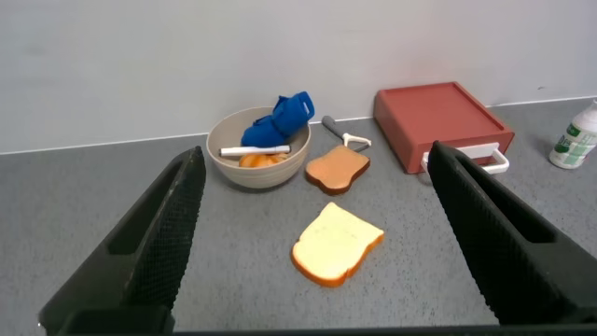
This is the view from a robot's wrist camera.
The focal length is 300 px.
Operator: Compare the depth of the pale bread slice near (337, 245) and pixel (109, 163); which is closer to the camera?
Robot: The pale bread slice near (337, 245).
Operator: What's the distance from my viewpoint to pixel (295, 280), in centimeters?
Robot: Roughly 37.2 centimeters.
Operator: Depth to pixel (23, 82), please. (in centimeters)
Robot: Roughly 49.6 centimeters.
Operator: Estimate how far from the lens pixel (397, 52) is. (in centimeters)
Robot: Roughly 51.3 centimeters.
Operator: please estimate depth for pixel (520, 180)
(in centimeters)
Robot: Roughly 44.3 centimeters.
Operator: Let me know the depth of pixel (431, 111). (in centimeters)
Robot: Roughly 49.7 centimeters.
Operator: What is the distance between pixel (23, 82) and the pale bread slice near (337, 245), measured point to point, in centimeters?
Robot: Roughly 56.9 centimeters.
